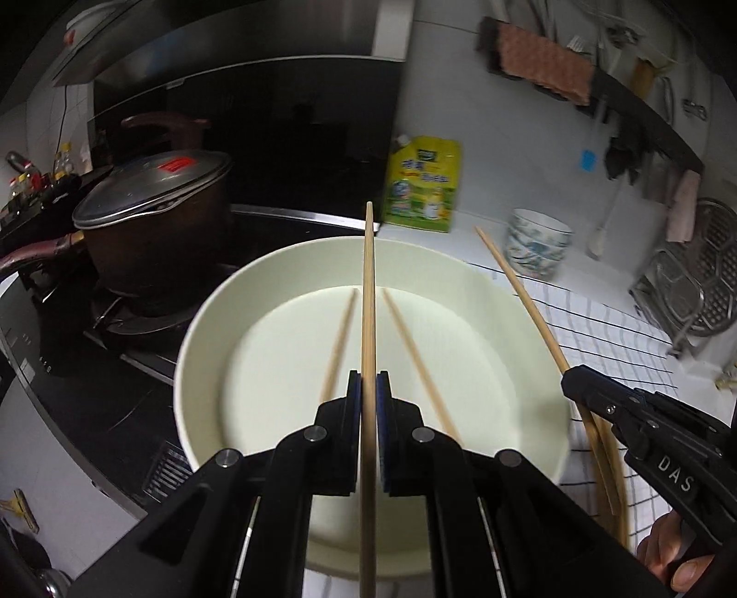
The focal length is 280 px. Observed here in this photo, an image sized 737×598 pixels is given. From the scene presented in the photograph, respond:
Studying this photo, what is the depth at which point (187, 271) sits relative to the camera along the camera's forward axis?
0.759ft

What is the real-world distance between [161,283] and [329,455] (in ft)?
0.79

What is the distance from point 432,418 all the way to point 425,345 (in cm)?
7.8

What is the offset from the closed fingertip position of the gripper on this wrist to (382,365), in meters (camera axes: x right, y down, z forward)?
(0.012, 0.015, 0.113)

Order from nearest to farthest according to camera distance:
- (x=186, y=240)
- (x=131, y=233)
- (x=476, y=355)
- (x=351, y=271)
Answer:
(x=131, y=233)
(x=186, y=240)
(x=476, y=355)
(x=351, y=271)

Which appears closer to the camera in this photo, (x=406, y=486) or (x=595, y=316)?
(x=406, y=486)

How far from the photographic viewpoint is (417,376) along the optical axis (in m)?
0.24

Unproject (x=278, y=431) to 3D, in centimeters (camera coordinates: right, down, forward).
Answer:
(-6.6, 9.0, 18.6)

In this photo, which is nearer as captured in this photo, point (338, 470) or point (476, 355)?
point (338, 470)

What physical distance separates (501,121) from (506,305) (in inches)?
14.57

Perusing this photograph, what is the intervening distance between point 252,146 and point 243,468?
0.52 metres

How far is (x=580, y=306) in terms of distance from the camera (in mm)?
373

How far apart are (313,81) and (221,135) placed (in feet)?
0.68

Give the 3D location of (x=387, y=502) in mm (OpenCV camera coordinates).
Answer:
(13, 130, 156)

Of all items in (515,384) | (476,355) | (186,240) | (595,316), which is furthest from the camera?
(595,316)

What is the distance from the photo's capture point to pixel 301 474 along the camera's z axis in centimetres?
6.1

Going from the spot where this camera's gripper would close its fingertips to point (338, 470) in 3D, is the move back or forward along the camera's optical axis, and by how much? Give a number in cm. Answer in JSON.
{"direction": "back", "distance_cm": 6.3}

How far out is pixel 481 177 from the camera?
0.46 metres

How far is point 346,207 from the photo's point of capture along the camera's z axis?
1.549 ft

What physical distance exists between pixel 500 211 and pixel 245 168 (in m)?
0.50

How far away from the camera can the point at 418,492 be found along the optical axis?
0.07 metres

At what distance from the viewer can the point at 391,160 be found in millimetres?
453

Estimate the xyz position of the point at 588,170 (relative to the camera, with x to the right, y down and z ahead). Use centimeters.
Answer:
(38.6, -24.2, 33.5)

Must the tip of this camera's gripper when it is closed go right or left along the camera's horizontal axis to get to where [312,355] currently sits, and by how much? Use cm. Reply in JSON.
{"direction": "left", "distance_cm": 4.8}

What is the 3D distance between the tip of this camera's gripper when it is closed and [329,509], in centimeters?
10.1

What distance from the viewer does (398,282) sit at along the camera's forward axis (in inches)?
12.34

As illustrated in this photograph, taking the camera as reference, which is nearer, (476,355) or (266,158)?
(476,355)
